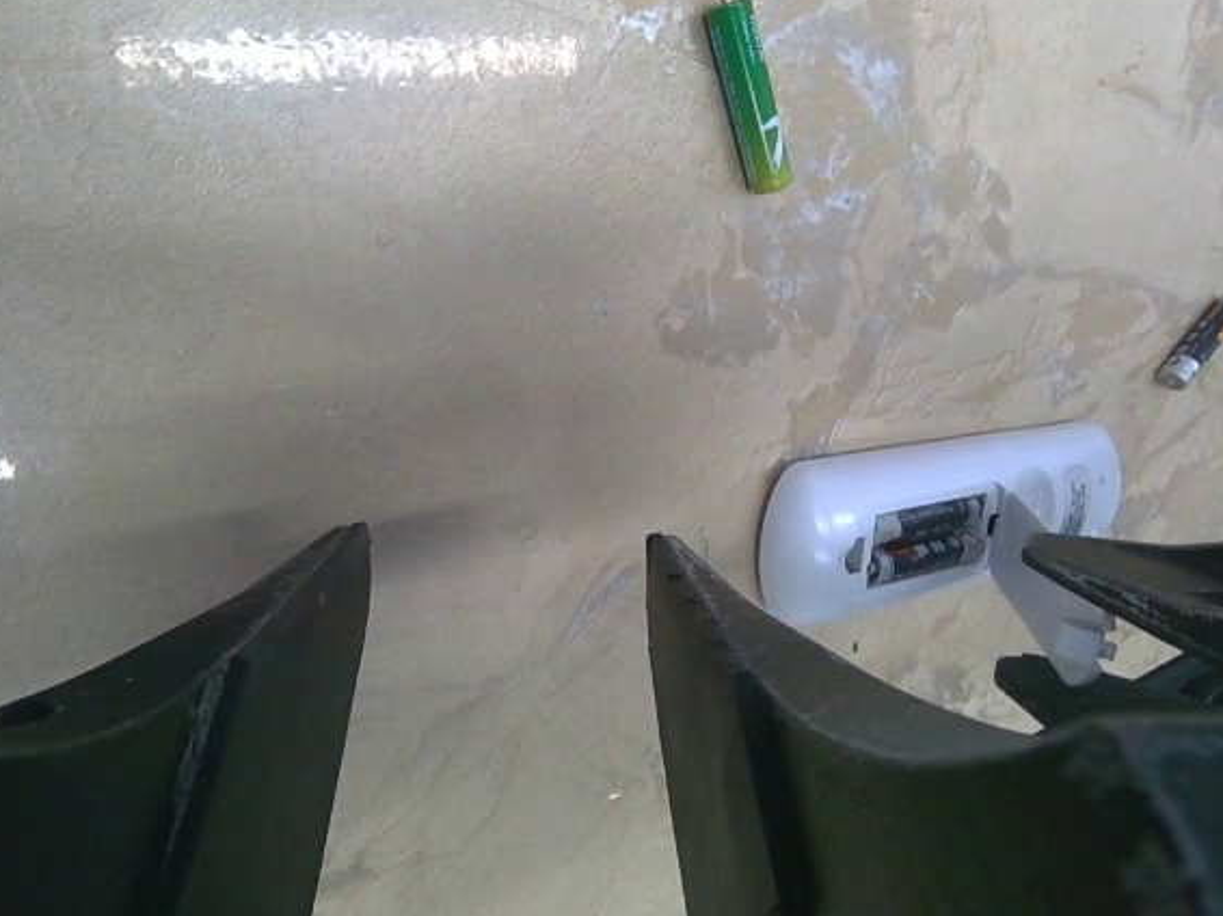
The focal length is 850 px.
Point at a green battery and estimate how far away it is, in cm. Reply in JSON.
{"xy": [753, 93], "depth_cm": 18.8}
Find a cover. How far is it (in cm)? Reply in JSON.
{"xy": [1062, 608], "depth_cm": 19.7}
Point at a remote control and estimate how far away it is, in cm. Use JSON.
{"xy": [928, 478], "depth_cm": 23.4}
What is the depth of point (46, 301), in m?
0.144
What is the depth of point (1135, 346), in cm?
29.4
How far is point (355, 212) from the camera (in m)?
0.164
